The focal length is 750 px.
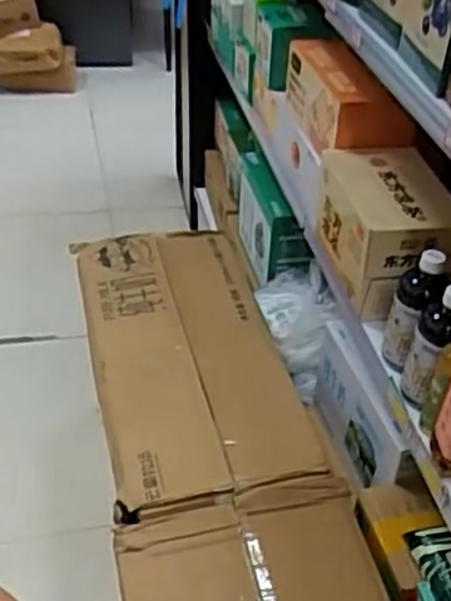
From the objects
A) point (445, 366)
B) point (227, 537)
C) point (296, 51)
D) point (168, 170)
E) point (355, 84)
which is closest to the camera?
point (445, 366)

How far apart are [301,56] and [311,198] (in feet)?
0.769

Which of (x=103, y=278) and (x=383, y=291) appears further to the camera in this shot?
(x=103, y=278)

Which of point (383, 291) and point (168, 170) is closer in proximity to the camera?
point (383, 291)

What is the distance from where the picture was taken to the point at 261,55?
1511 mm

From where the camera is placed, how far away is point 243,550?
95.5 centimetres

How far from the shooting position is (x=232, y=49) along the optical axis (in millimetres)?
1769

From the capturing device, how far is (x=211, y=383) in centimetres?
121.0

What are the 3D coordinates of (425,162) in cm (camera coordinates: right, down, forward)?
(30.6, -21.0, 116.0)

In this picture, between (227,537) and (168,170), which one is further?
(168,170)

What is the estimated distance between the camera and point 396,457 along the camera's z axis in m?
1.076

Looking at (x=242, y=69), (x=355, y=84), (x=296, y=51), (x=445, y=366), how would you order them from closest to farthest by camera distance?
(x=445, y=366) < (x=355, y=84) < (x=296, y=51) < (x=242, y=69)

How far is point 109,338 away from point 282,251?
0.459m

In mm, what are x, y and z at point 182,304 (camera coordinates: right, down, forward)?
(-76, 10, 1375)

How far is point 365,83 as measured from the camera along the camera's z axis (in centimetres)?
116.0

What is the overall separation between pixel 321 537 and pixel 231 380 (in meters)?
0.338

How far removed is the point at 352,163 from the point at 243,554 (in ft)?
2.001

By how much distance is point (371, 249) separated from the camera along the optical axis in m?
1.036

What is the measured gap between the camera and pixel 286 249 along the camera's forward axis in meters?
1.604

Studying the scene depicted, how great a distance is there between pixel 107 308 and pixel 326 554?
2.067 ft

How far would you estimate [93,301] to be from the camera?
138.0cm

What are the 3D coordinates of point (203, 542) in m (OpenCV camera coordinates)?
(-0.031, 0.321, 0.969)

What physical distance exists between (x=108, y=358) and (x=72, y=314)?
2.365 feet
